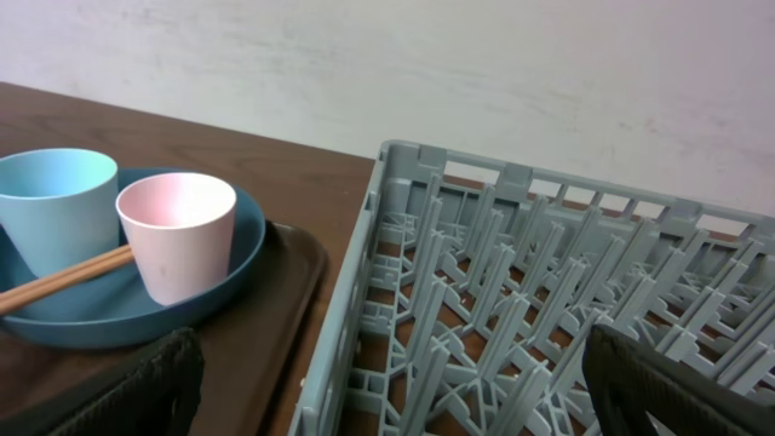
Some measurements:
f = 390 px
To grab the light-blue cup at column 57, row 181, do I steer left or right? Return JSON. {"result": "left"}
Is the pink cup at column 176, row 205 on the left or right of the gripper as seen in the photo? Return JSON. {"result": "left"}
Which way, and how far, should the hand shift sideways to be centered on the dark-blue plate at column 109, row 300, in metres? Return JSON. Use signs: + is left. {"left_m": 0.204}
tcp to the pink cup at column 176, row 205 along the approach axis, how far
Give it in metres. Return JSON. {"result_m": 0.206}
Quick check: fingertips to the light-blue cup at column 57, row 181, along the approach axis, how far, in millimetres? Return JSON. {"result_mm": 206}
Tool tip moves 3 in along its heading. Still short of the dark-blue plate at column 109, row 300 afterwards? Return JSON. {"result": true}
